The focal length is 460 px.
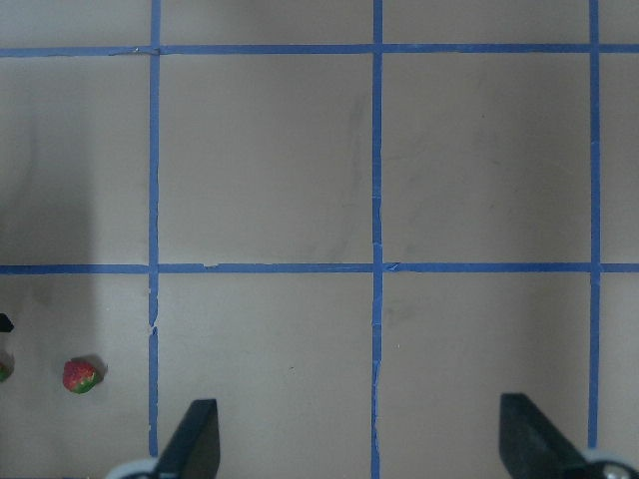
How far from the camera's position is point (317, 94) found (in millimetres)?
501

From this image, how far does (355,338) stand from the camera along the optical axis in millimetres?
503

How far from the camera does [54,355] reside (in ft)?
1.655

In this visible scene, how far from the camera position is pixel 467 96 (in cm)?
50.0

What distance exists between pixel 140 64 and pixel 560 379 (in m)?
0.570

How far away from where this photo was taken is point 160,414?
0.505 metres

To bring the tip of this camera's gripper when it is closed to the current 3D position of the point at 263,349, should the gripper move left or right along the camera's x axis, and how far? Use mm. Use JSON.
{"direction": "left", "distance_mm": 75}

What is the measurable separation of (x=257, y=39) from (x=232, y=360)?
0.350 meters

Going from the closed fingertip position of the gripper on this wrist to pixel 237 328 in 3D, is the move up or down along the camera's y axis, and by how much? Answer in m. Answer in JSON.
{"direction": "down", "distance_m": 0.038}

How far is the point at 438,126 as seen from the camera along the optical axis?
50.0cm

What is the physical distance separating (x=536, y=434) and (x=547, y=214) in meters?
0.432

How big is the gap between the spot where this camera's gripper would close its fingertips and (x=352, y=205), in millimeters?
356

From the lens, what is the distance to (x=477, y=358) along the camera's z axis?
0.503 m

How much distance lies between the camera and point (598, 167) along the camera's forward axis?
0.499m

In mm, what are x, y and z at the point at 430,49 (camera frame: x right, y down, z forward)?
(118, -207, 499)

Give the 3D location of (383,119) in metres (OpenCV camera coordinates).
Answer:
(0.068, -0.132, 0.501)

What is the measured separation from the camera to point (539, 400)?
50.2 cm

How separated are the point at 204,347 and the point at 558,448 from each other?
0.438 m

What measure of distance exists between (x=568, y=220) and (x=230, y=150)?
1.226 ft

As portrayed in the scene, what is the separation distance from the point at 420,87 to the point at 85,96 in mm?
363

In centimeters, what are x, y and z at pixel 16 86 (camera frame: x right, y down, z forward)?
(-33.2, -16.9, 50.2)

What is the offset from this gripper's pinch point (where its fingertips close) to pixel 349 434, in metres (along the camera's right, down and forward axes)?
(0.019, 0.153, 0.344)
